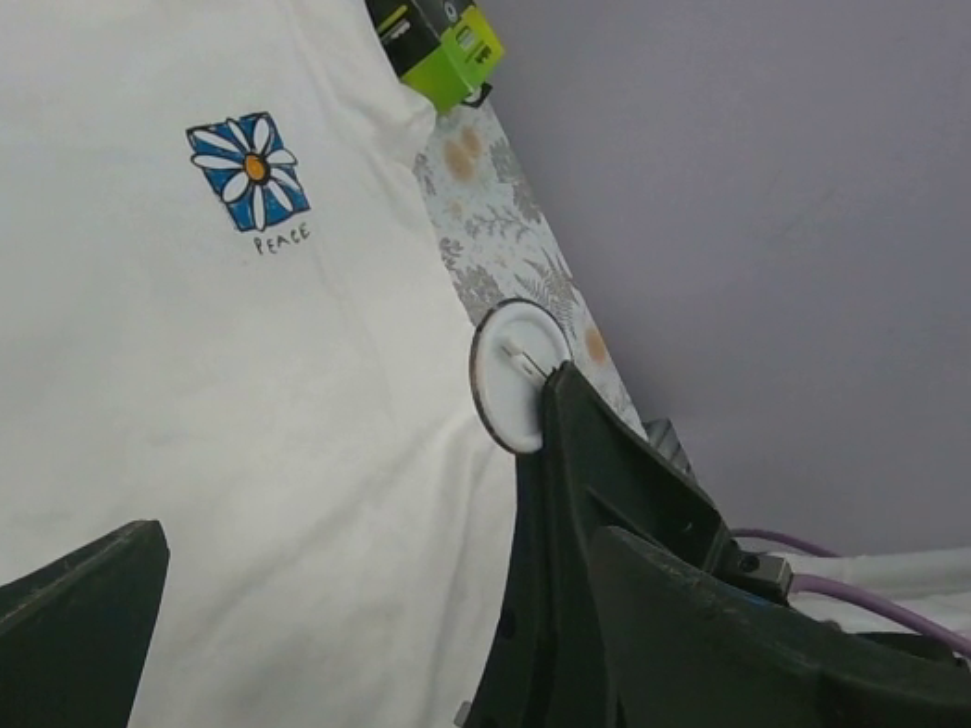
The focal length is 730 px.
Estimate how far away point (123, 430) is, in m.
0.354
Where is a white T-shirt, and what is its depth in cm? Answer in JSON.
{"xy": [126, 278], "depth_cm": 37.5}
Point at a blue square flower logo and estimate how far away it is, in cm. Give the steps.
Location: (241, 156)
Edge pixels: (226, 120), (274, 224)
Apparent size = √((274 − 226)² + (224 − 120)²) = 115 px
Real size ≈ 7.0 cm
Distance from the camera = focal length × real size ÷ apparent size = 730 × 7.0 ÷ 115 = 44.4 cm
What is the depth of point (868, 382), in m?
0.696
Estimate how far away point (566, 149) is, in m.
0.732
